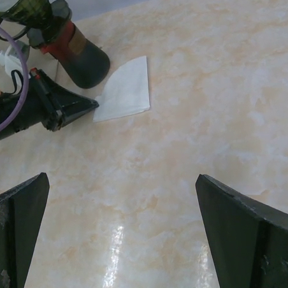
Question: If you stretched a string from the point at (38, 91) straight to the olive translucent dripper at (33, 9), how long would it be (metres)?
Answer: 0.12

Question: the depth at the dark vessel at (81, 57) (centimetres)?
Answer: 46

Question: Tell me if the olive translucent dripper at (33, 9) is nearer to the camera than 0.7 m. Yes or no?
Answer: yes

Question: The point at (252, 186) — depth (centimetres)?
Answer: 32

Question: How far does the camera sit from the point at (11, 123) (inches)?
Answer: 15

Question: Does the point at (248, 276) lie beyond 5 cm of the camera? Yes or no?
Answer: yes

